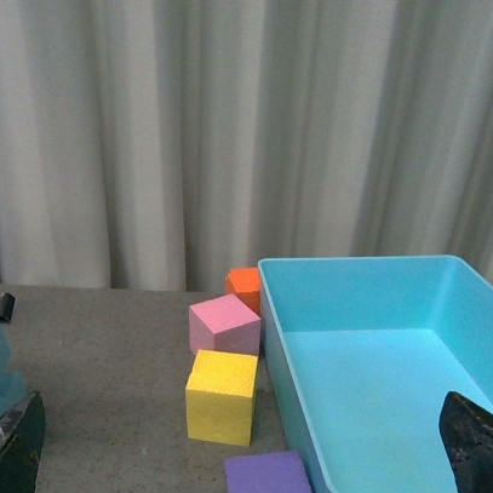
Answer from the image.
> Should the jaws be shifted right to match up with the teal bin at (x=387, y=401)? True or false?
true
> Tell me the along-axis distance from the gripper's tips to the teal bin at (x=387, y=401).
about 30 centimeters
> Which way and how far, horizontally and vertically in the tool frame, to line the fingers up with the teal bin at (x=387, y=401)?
19 centimeters to the right; 27 centimeters down
